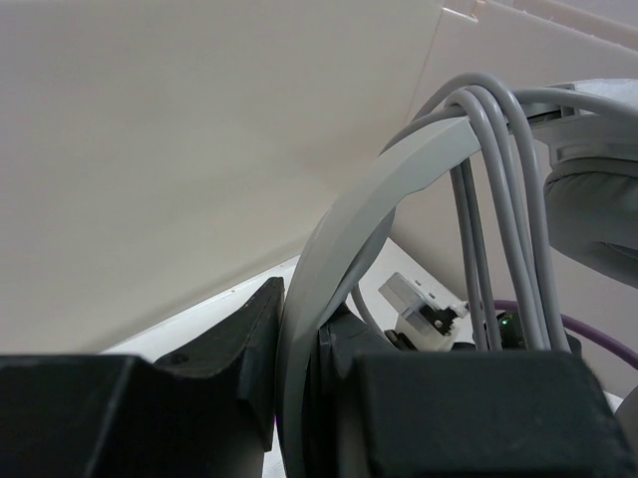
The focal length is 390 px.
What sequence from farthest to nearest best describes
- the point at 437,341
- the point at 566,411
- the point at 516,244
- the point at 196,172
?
the point at 196,172 → the point at 437,341 → the point at 516,244 → the point at 566,411

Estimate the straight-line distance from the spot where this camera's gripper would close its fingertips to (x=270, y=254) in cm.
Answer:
71.2

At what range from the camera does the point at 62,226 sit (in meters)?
0.493

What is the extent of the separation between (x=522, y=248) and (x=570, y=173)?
52mm

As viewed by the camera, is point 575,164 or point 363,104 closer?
point 575,164

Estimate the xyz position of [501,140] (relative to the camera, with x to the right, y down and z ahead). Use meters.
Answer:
(0.045, -0.026, 0.098)

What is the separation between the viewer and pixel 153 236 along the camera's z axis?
23.68 inches

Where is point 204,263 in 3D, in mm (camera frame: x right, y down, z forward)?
(-218, 35, 728)

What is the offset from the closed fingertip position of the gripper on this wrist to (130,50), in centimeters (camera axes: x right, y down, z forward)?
(-19.7, -22.2, 25.9)

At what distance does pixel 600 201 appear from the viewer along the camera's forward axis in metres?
0.123

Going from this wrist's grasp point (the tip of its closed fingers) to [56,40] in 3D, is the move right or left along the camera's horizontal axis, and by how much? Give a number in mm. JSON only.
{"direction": "left", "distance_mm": 244}

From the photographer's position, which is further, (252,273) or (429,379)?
(252,273)

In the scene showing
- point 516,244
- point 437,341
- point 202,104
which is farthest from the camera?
point 202,104

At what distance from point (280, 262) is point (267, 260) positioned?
4.7 centimetres

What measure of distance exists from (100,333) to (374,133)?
638mm

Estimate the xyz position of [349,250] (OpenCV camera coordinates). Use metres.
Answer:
(0.007, 0.001, 0.094)

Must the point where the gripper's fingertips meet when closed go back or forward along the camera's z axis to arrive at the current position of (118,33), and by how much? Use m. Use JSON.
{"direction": "forward", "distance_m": 0.242}

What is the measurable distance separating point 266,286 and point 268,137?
20.80 inches

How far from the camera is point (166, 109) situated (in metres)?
0.478

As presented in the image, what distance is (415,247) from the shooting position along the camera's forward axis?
1.006m

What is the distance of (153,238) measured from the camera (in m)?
0.605

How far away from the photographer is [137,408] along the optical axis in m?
0.034

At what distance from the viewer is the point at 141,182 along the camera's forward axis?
1.721ft

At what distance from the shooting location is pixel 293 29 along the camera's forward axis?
52.3 cm

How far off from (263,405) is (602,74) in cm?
71.2

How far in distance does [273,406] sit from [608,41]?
705mm

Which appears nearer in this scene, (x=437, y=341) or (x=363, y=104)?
(x=437, y=341)
